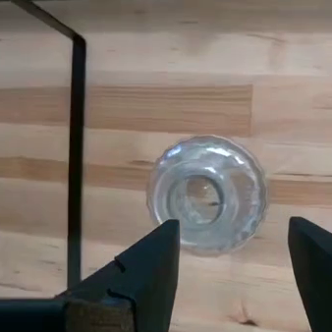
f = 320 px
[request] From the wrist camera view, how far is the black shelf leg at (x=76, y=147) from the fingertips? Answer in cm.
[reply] 18.0cm.
